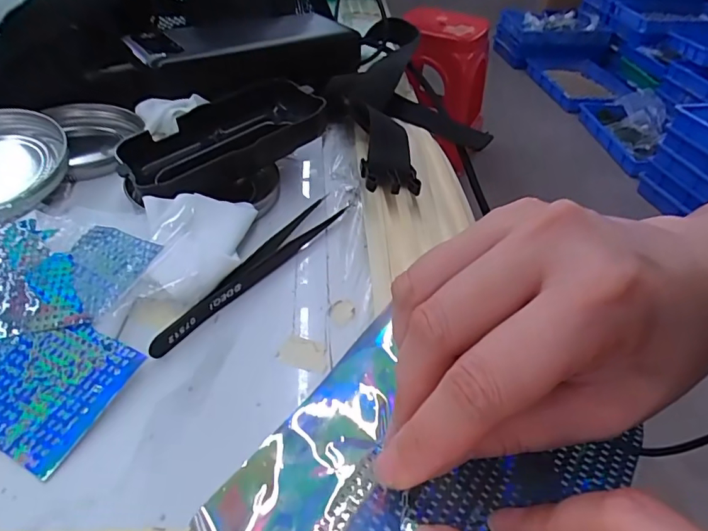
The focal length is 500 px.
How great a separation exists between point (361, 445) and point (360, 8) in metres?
0.53

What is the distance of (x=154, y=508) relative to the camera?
152mm

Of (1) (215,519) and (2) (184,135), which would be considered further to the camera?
(2) (184,135)

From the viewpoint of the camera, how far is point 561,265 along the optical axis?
132 mm

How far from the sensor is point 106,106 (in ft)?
1.05

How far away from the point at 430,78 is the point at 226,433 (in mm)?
1754

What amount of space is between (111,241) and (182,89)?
133 mm

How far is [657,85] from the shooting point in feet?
7.70

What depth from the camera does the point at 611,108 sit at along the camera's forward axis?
7.765ft

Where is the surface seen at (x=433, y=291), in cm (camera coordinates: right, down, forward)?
(2.4, 0.8, 15.3)

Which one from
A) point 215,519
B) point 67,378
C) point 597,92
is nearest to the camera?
point 215,519

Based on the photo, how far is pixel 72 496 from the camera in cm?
15.2

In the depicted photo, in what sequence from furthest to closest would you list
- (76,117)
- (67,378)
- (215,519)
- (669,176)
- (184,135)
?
(669,176) → (76,117) → (184,135) → (67,378) → (215,519)

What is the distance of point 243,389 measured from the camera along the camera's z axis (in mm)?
186

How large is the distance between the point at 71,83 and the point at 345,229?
0.669ft

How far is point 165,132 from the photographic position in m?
0.31

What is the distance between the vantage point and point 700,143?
162.2 centimetres

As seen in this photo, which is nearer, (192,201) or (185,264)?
(185,264)

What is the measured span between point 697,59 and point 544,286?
273.5cm

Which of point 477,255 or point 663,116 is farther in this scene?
point 663,116

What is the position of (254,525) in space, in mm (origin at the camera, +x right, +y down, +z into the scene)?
(-29, 77, 149)

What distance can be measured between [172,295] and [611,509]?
16.5 cm

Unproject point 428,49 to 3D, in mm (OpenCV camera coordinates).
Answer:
(235, -678, 1579)
